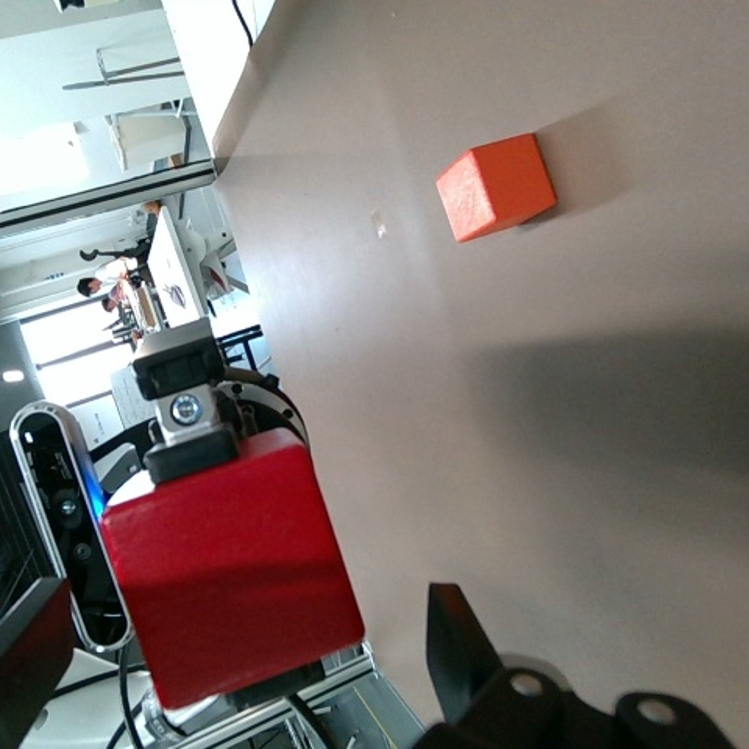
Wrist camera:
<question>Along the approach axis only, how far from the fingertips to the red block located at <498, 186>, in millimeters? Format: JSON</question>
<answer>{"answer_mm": 220}</answer>
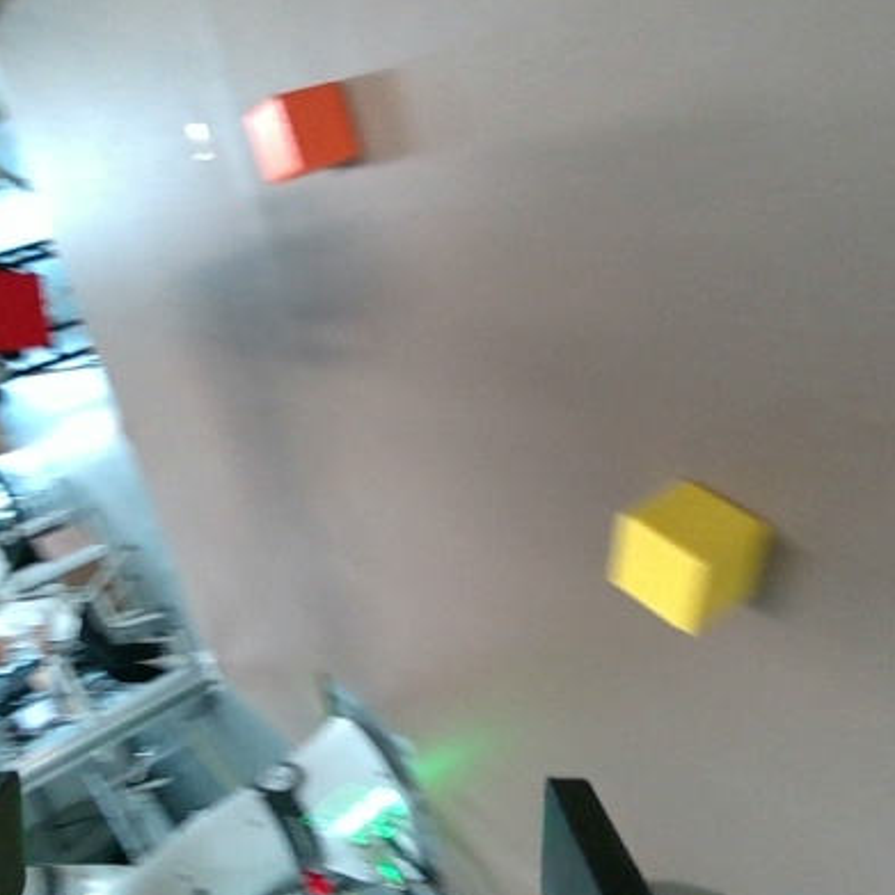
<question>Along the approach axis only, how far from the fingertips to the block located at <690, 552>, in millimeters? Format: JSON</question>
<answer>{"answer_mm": 259}</answer>
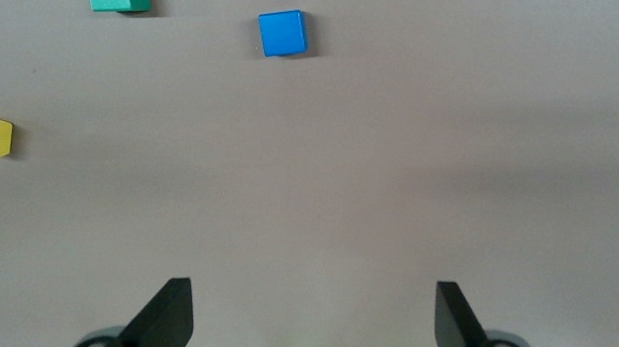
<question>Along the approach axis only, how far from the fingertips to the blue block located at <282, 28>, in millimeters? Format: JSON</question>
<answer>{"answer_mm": 351}</answer>
